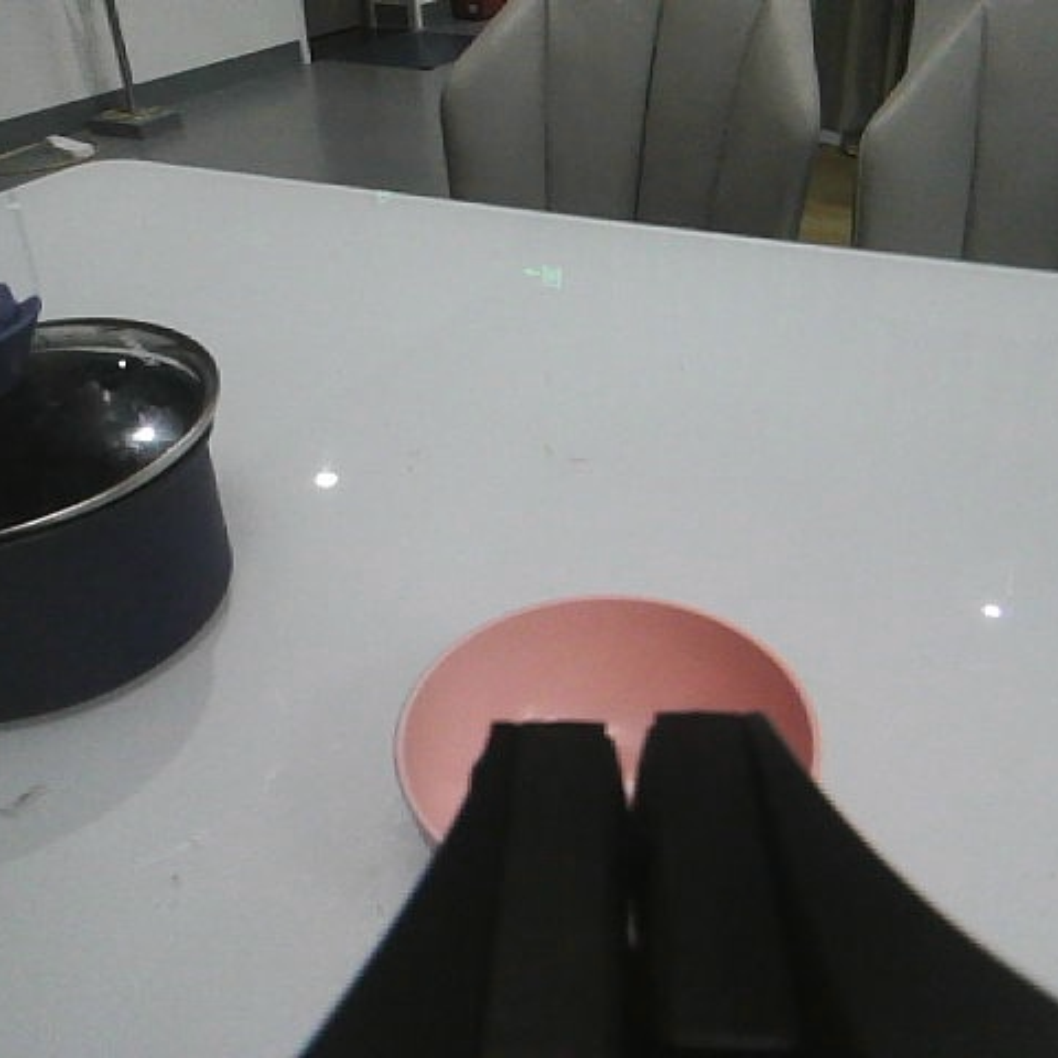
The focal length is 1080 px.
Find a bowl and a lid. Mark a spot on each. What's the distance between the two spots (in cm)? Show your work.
Bowl: pixel (607, 660), depth ≈ 41.0 cm
Lid: pixel (113, 397), depth ≈ 45.9 cm
Difference in the image plane ≈ 23.2 cm
Depth difference = 45.9 − 41.0 = 4.9 cm
Straight-line distance = √(difference in the image plane² + depth difference²) = √(23.2² + 4.9²) = 23.7 cm
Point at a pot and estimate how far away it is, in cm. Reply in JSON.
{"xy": [69, 560], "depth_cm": 39.9}
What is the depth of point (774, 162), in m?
1.243
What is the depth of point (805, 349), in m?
0.726
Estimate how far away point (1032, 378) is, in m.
0.687
